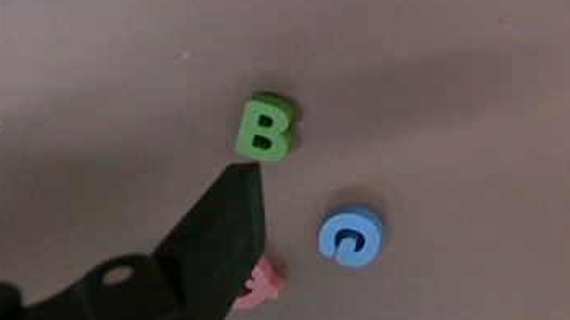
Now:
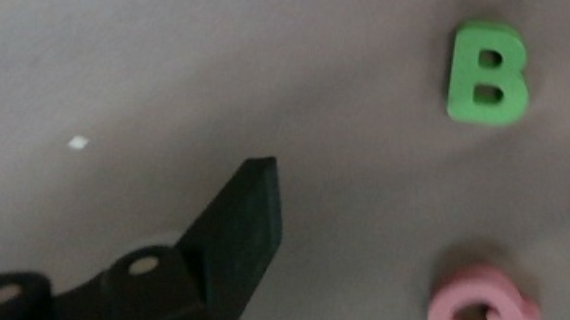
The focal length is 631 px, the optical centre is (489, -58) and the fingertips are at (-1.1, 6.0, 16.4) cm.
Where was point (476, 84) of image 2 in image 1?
[255, 135]
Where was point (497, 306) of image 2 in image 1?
[254, 276]
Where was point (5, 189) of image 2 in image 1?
out of view
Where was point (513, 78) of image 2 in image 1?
[278, 135]
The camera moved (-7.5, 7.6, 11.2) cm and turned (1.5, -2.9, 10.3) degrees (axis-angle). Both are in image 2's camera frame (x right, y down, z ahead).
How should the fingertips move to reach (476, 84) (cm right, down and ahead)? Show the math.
Match in image 1: (255, 135)
Lens distortion: small
Without the rotation = (255, 135) rotated by (-1.5, 2.9, -10.3) degrees = (328, 186)
Shift in x = 328 - 476 = -148 px
Pixels from centre = 328 - 489 = -161 px
Depth = (focal length * move right - pixels from centre * move ahead) / shift = (631 * (-7.5) - (-161) * 11.2) / (-148) = (-4732.5 - (-1803.2)) / (-148) = -2929.3 / (-148) = 19.8 cm
Right of the camera = (x - centre x) * depth / focal length = (476 - 489) * 19.8 / 631 = -0.4 cm
Down from the camera = (y - centre y) * depth / focal length = (84 - (-58)) * 19.8 / 631 = 4.5 cm
From the fingertips = (right, down, depth) - fingertips = (-0.4, 4.5, 19.8) - (-1.1, 6.0, 16.4) = (0.7, -1.5, 3.4) cm
Between the fingers? no
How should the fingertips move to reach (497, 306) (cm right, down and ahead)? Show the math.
Match in image 1: (254, 276)
Lens distortion: small
Without the rotation = (254, 276) rotated by (-1.5, 2.9, -10.3) degrees = (351, 326)
Shift in x = 351 - 497 = -146 px
Pixels from centre = 351 - 489 = -138 px
Depth = (focal length * move right - pixels from centre * move ahead) / shift = (631 * (-7.5) - (-138) * 11.2) / (-146) = (-4732.5 - (-1545.6)) / (-146) = -3186.9 / (-146) = 21.8 cm
Right of the camera = (x - centre x) * depth / focal length = (497 - 489) * 21.8 / 631 = 0.3 cm
Down from the camera = (y - centre y) * depth / focal length = (306 - (-58)) * 21.8 / 631 = 12.6 cm
From the fingertips = (right, down, depth) - fingertips = (0.3, 12.6, 21.8) - (-1.1, 6.0, 16.4) = (1.4, 6.6, 5.4) cm
Between the fingers? no
